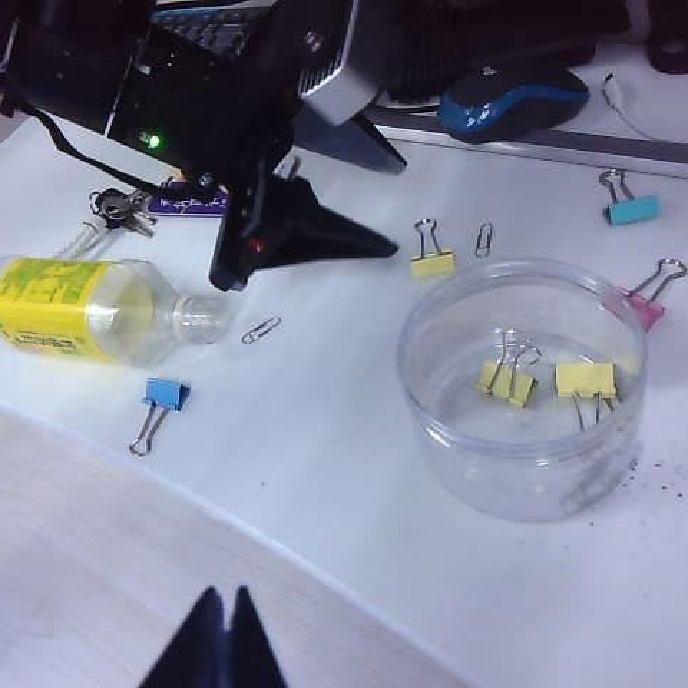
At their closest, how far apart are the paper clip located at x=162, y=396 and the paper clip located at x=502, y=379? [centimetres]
16.9
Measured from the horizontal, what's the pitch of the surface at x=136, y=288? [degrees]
30
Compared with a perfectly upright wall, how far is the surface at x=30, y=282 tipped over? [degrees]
86
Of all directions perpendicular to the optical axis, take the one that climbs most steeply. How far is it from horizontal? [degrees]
39
